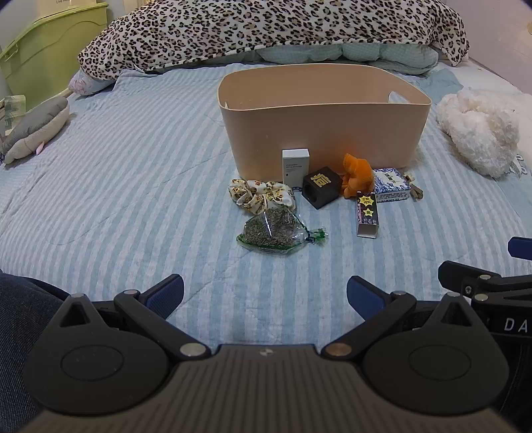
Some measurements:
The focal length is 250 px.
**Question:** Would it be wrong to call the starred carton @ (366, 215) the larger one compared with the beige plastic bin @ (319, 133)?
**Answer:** Yes.

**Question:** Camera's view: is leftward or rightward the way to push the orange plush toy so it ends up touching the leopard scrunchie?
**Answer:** Leftward.

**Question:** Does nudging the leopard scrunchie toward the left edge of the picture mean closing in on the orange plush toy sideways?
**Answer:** No.

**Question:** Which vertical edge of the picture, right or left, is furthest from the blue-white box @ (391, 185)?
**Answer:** Left.

